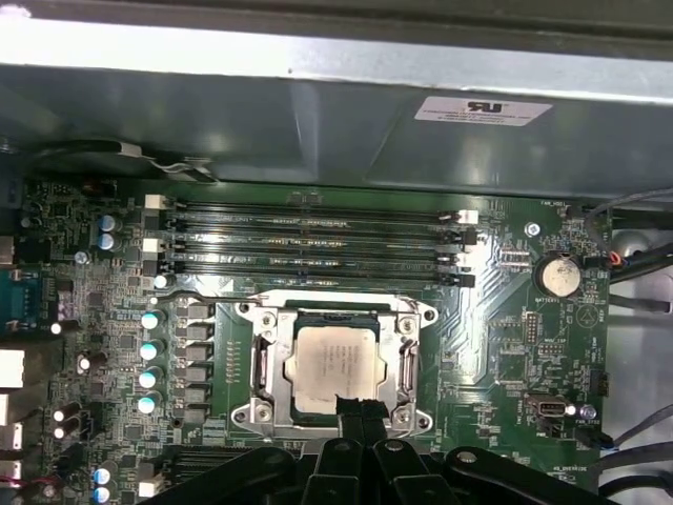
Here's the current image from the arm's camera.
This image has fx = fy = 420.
Estimate the distance from the camera to point column 559, row 132. In centimetres, please. No need to be exact. Number only.

12

Is it the case that the case wall at column 263, row 126 lies farther from the camera than the cpu at column 331, row 363?

nope

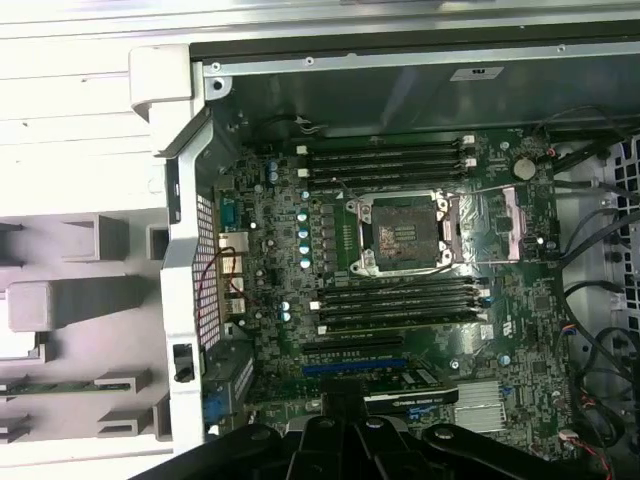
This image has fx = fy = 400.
Estimate the distance from the camera to point column 50, row 464. In centimetres, please. No need to be exact. Number only.

36

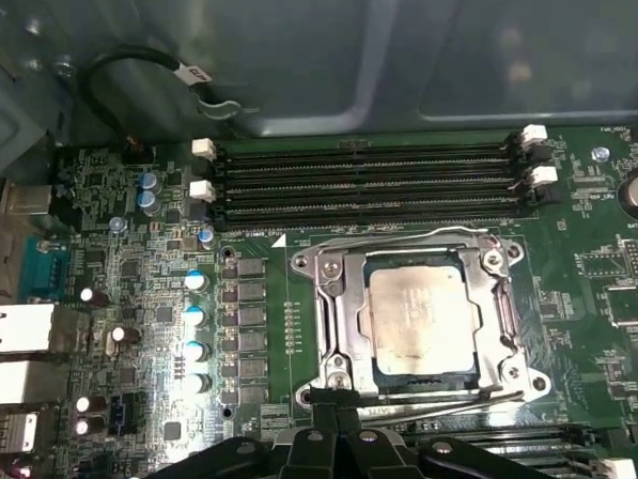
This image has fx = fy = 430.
Estimate the distance from the camera to the motherboard at column 129, row 198. In centimetres, please. No need to be exact. Number only.

20

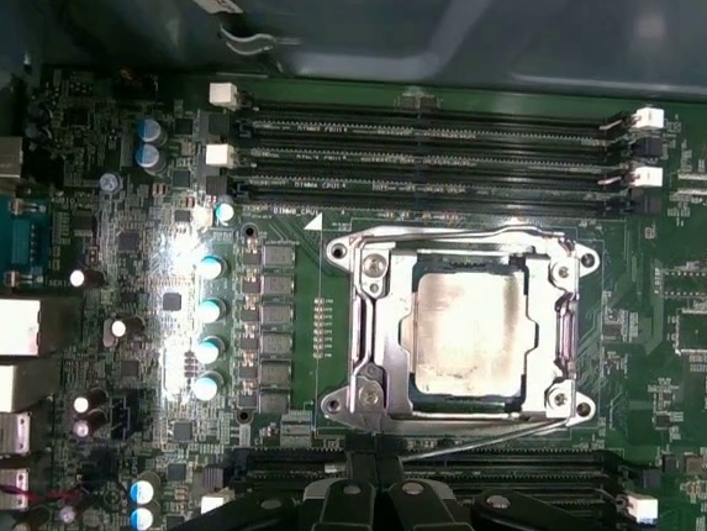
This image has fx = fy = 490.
Estimate the distance from the camera to the metal-framed socket at column 368, row 336. In centimetres, please. No need to be exact. Number only.

18

